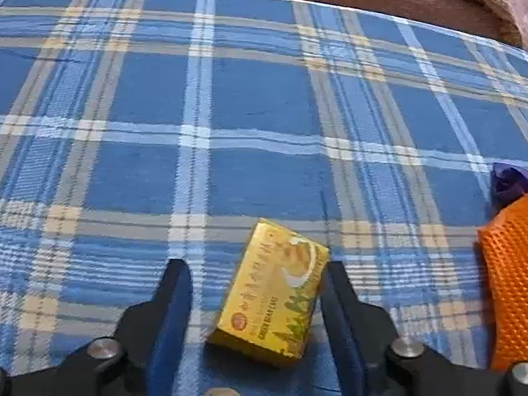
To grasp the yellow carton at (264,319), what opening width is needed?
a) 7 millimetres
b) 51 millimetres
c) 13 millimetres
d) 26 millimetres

d

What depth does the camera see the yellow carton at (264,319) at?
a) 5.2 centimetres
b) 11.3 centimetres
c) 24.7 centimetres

b

